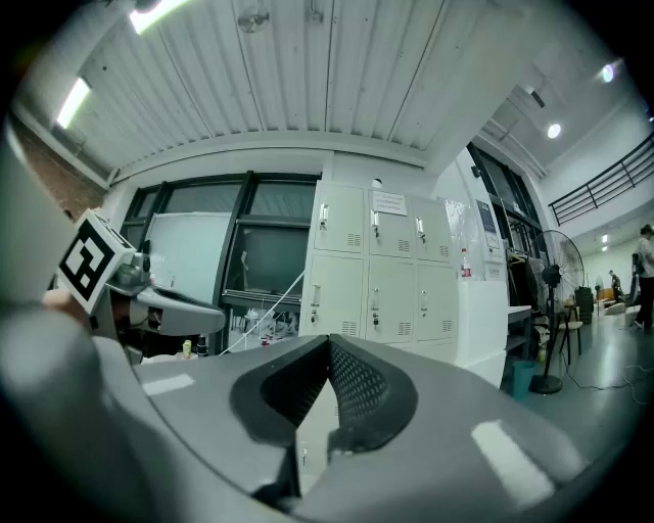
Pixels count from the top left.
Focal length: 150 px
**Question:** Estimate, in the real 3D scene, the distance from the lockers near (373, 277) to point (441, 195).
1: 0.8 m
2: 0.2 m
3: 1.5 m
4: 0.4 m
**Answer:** 3

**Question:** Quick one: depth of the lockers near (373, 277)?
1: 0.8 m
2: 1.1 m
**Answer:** 1

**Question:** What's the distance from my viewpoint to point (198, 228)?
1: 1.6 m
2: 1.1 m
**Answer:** 1

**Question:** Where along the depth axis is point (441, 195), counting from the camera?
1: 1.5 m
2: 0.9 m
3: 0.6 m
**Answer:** 1

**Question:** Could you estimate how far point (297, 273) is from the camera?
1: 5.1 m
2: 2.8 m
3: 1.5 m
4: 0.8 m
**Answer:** 3

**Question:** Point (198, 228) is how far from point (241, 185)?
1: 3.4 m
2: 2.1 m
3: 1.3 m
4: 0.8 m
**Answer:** 4

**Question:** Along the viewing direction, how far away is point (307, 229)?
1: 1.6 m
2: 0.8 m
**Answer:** 1

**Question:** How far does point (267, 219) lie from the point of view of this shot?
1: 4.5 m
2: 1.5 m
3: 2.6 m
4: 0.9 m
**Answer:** 2

